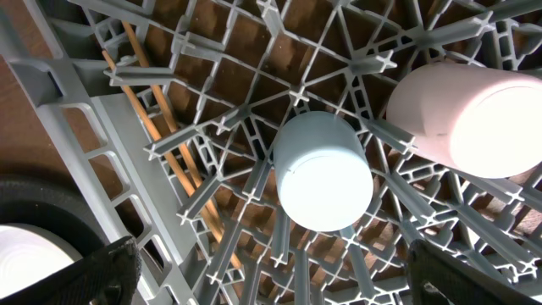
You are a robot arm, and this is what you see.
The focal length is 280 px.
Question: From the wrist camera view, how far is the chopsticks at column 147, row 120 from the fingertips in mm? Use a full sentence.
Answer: The distance separating the chopsticks at column 147, row 120 from the fingertips is 206 millimetres.

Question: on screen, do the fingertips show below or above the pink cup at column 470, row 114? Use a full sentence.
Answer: In the 2D image, the fingertips are below the pink cup at column 470, row 114.

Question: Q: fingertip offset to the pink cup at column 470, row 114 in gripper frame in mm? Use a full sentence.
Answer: My fingers reach the pink cup at column 470, row 114 once I move 108 millimetres to the right, 28 millimetres up and 70 millimetres forward.

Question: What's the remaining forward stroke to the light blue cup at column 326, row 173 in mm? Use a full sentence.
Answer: For the fingertips to be even with the light blue cup at column 326, row 173, the arm must advance 70 millimetres.

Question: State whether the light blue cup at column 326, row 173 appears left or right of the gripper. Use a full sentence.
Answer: Relative to the gripper, the light blue cup at column 326, row 173 is on the right.

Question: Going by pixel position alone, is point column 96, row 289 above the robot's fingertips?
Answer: No.

